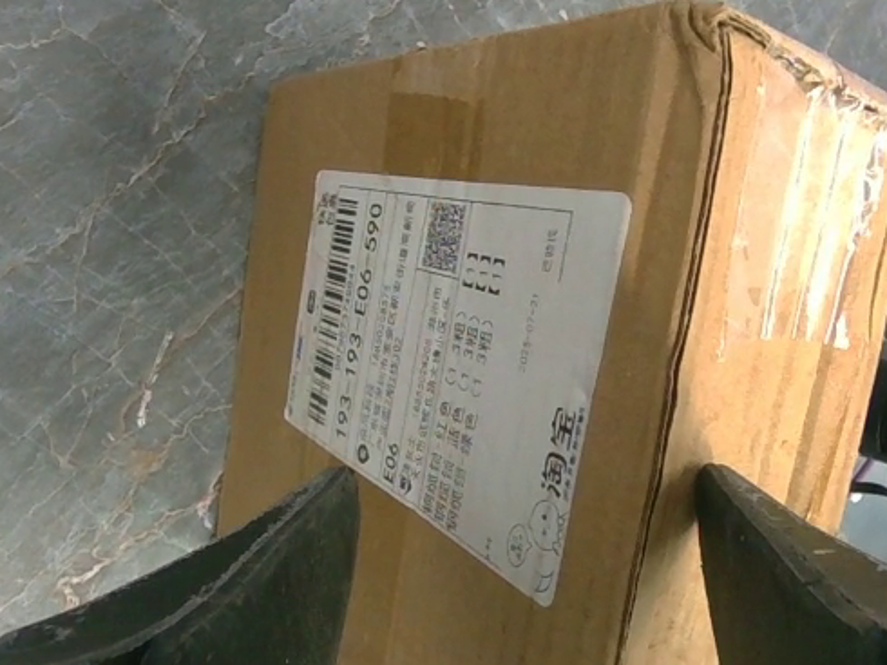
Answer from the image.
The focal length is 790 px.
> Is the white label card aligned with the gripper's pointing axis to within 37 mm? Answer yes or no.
Yes
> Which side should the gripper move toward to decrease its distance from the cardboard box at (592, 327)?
Right
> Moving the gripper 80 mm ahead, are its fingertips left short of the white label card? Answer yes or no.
No
